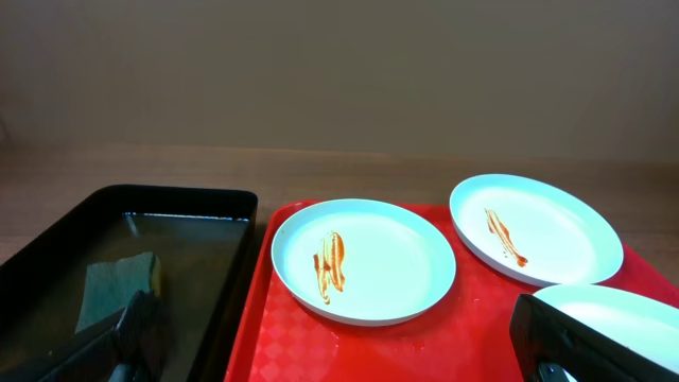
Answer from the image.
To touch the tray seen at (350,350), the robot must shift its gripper 0.009m right, 0.163m down and 0.120m forward.
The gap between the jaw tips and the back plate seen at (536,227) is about 0.401m.
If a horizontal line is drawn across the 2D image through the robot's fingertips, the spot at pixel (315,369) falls below it.
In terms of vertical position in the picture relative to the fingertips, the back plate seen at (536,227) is further up.
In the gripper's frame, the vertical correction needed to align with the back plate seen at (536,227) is 0.150m down.
